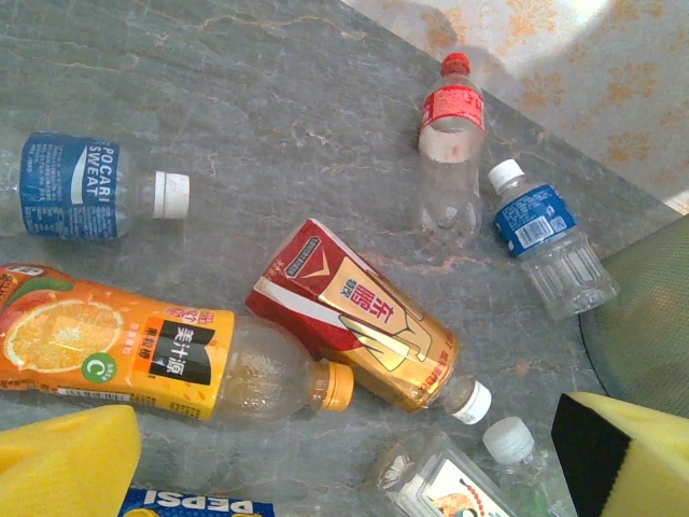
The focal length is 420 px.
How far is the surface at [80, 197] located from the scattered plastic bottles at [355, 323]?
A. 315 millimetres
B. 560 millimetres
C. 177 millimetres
C. 177 millimetres
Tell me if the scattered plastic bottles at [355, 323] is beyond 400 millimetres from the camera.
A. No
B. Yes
A. No
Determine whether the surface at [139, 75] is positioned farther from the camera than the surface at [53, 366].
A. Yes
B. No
A. Yes
